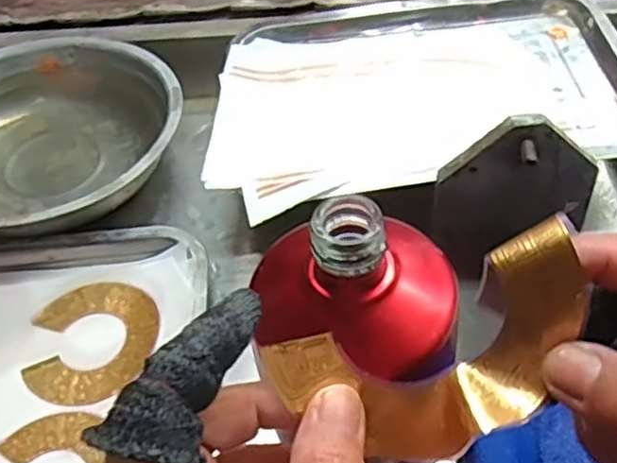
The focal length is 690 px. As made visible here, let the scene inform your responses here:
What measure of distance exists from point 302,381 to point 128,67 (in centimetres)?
42.7

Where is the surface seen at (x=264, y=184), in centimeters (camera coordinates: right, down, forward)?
(-2.8, -3.1, 46.0)

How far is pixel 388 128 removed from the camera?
1.681 feet

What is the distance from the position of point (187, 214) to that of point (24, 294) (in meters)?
0.119

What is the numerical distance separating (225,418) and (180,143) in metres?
0.395

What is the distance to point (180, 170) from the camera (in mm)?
559

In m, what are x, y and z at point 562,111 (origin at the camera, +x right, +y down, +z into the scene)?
(0.189, -0.090, 0.494)

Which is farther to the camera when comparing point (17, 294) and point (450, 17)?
point (450, 17)

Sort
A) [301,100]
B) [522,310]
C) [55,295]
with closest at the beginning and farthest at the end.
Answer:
[522,310]
[55,295]
[301,100]

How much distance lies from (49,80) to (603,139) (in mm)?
427

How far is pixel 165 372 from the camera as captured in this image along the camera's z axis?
186 millimetres

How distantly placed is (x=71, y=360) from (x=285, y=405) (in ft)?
0.896

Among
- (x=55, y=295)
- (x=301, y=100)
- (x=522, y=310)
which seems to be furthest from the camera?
(x=301, y=100)

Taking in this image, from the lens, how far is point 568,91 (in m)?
0.504

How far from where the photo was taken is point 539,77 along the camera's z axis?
520mm

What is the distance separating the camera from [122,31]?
61.3 cm

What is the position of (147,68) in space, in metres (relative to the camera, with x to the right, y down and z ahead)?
(-0.125, -0.129, 0.565)

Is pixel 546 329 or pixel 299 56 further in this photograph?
pixel 299 56

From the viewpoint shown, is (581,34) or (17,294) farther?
(581,34)

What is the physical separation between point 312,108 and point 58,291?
21.8cm

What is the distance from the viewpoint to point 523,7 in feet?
1.876

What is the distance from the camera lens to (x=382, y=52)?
0.565 metres

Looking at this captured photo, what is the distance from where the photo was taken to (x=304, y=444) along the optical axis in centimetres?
19.6
